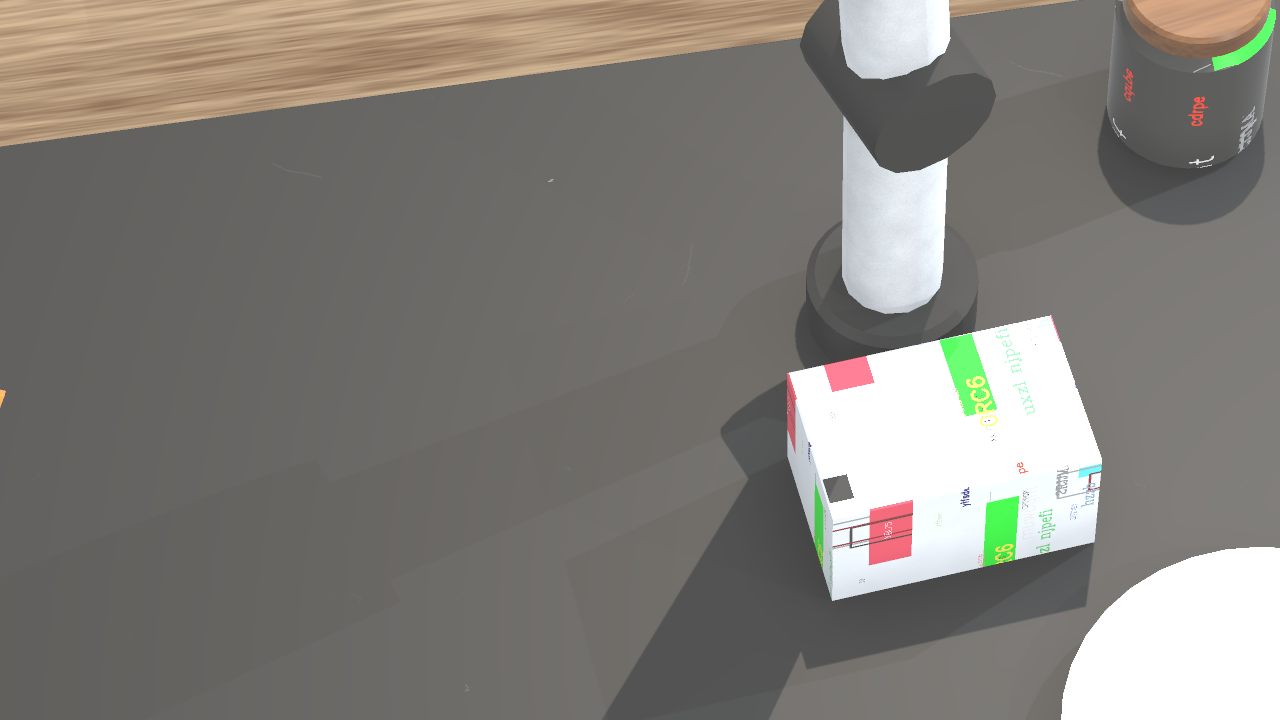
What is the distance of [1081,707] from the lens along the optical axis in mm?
2132

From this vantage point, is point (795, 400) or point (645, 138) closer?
point (795, 400)

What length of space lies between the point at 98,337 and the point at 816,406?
1.163 feet

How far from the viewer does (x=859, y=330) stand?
2.22 m

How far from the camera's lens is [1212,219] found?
2.29m

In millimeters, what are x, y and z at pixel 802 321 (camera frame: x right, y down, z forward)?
(76, -18, 2269)

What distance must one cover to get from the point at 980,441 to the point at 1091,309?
0.491 ft

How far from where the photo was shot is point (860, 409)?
2156mm

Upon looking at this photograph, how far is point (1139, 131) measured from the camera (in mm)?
2295

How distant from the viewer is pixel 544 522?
2212 mm

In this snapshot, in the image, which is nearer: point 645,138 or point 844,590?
point 844,590

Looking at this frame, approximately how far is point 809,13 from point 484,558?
18.27 inches

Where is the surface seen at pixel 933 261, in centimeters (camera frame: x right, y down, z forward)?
(13.4, -4.5, 220.8)

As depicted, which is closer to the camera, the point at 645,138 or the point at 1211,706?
the point at 1211,706

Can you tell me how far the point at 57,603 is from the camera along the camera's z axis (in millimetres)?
2195

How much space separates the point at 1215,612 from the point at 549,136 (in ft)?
1.34

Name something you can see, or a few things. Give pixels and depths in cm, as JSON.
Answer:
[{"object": "box", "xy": [942, 457], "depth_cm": 214.1}]

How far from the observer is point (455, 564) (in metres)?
2.20
